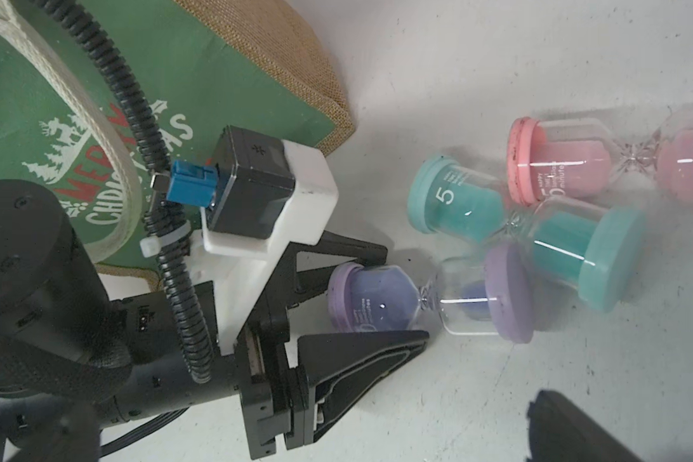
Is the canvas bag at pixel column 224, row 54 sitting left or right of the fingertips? Left
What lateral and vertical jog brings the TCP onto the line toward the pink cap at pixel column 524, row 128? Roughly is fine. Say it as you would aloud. Right by twelve centimetres, up by one centimetre
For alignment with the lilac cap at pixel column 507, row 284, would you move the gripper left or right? Right
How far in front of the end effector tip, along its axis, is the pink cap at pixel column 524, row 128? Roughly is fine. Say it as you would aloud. Fourteen centimetres
